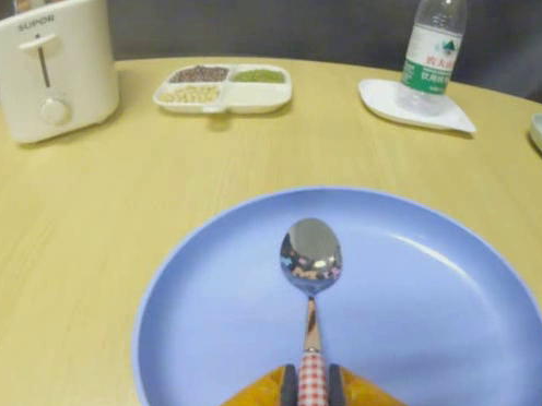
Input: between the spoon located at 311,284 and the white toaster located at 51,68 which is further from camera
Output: white toaster
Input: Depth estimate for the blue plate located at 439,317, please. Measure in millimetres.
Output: 170
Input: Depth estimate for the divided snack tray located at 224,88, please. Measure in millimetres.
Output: 388
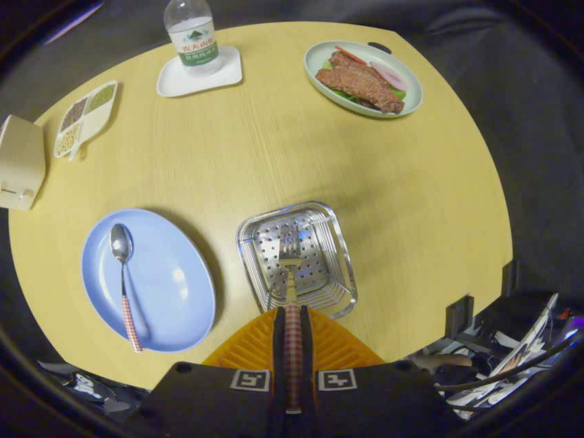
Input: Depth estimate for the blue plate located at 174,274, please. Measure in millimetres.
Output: 238
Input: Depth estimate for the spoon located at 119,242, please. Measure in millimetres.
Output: 221
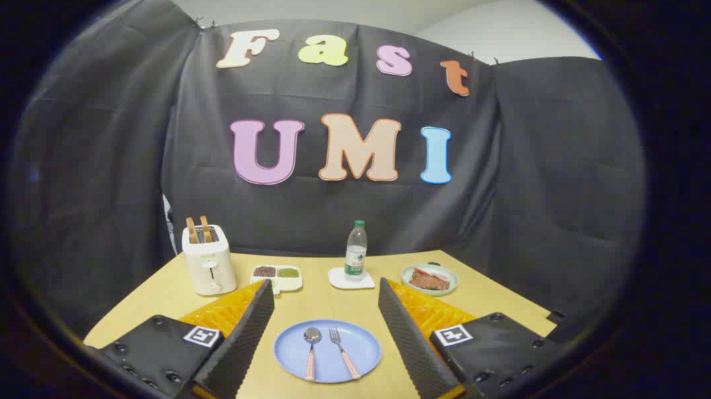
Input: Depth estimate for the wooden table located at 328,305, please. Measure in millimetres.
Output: 510
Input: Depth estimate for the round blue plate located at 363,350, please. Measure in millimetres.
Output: 333
